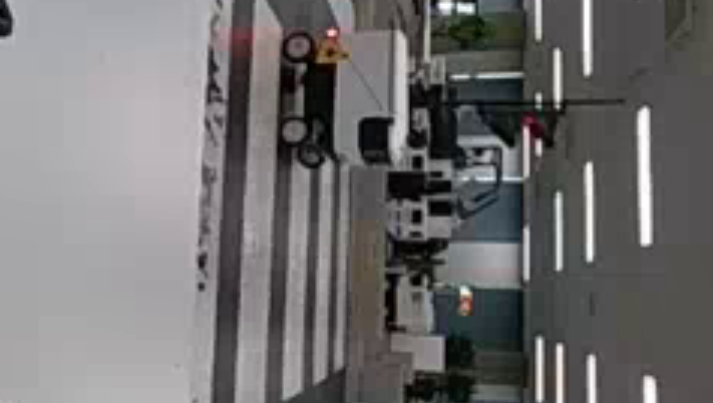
Report the depth value at the spot at [76, 395]. Answer in cm. 40 cm
Does the spot at [19, 118] fall at a range of less than 60 cm from the camera? (yes/no) yes
Depth to the spot at [94, 130], please. Answer in cm. 43 cm
Find the depth of the spot at [672, 350]. Answer in cm. 557 cm
I'd like the distance from the camera to the spot at [600, 49]. Answer in cm. 814 cm
Depth of the spot at [374, 103] from the viewer in cm? 378 cm
In this picture, how far from the camera is the spot at [64, 398] in cm? 39 cm
